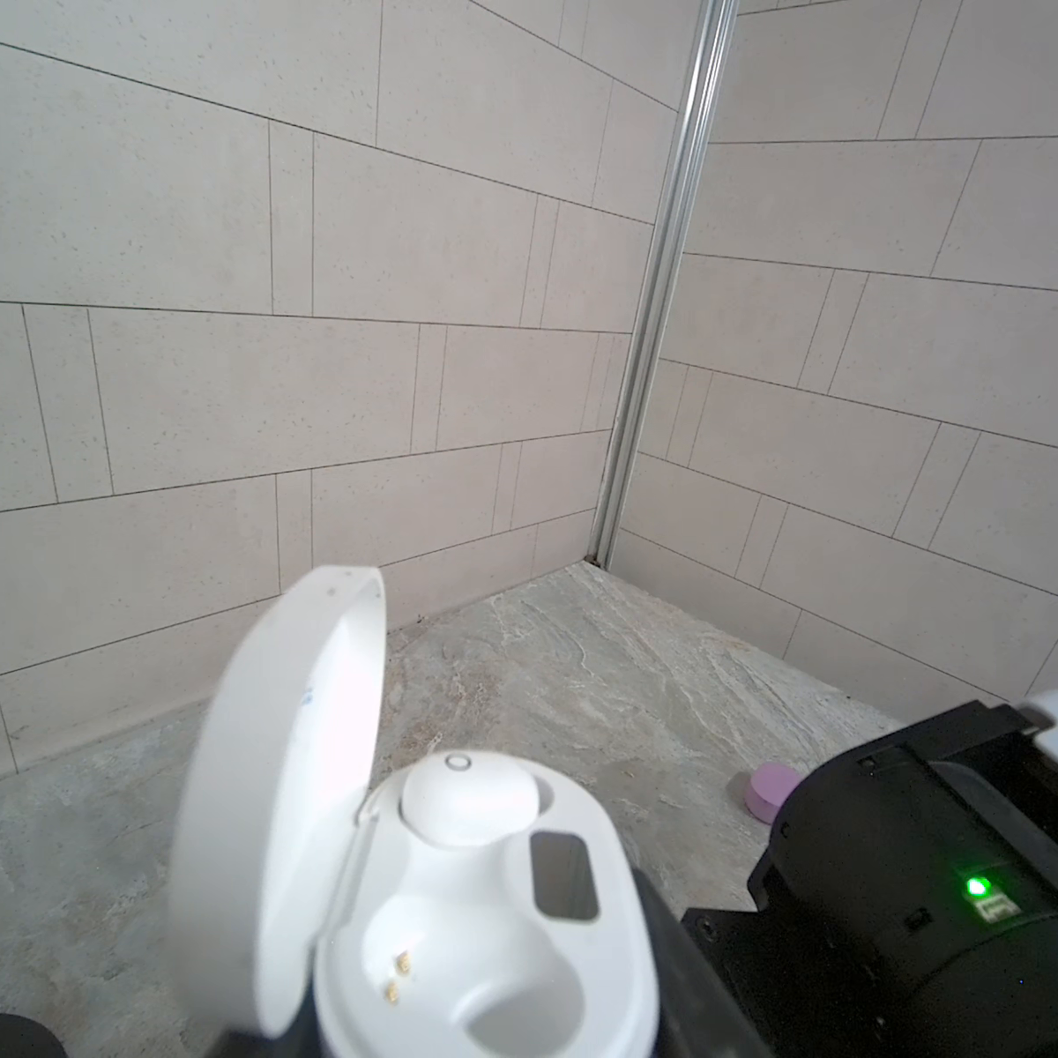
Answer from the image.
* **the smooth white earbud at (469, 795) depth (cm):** 8.4
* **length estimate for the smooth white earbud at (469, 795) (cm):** 2.0
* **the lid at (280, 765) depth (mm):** 67
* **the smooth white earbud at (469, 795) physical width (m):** 0.014
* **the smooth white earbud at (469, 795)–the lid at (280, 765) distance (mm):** 29
